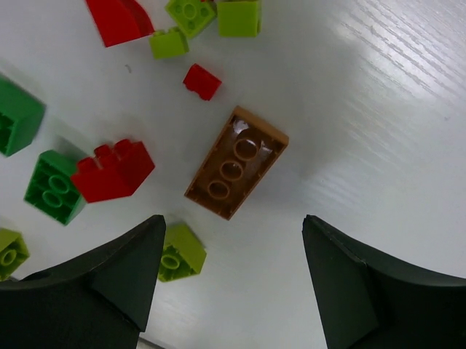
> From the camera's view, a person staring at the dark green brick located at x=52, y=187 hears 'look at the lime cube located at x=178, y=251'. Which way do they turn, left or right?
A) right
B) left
A) right
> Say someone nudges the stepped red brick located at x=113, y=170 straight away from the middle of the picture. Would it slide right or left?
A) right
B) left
B) left
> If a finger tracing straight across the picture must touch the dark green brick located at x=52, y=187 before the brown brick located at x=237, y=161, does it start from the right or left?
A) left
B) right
A) left
